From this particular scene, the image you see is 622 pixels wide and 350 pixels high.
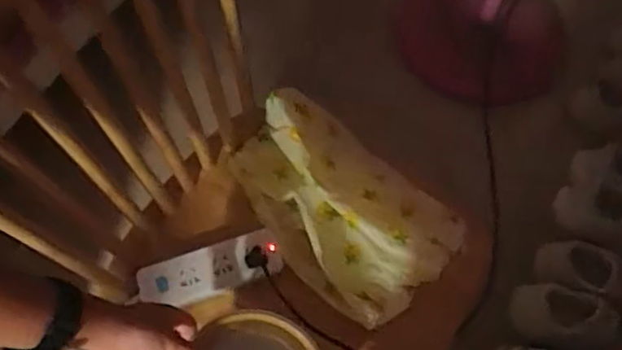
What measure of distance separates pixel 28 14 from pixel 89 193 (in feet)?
0.660

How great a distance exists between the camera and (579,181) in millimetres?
1219

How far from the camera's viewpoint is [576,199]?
119.3 centimetres

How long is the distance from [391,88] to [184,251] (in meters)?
0.941

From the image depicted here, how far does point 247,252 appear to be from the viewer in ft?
2.601

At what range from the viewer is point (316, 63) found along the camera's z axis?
1660mm

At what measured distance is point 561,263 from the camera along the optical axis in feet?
3.651

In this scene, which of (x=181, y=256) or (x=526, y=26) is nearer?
(x=181, y=256)

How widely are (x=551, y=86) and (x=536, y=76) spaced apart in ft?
0.129

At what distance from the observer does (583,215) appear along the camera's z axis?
116.6 cm

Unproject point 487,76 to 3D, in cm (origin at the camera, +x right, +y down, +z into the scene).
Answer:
(40.8, -22.9, 150.1)

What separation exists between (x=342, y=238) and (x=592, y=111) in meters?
0.832

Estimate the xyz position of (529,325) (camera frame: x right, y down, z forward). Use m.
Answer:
(0.357, 0.247, 1.059)

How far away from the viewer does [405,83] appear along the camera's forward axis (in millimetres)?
1597

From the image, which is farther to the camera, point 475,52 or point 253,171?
point 475,52

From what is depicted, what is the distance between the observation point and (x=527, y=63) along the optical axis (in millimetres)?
1470

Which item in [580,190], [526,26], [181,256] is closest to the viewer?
[181,256]

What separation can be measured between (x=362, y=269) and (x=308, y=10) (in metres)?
0.968

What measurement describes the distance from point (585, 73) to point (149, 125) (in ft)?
3.434

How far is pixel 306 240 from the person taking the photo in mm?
836

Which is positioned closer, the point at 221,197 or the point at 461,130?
the point at 221,197

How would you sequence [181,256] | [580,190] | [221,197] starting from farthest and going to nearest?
[580,190]
[221,197]
[181,256]

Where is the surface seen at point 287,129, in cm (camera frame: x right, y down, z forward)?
(-2.9, -5.7, 80.1)
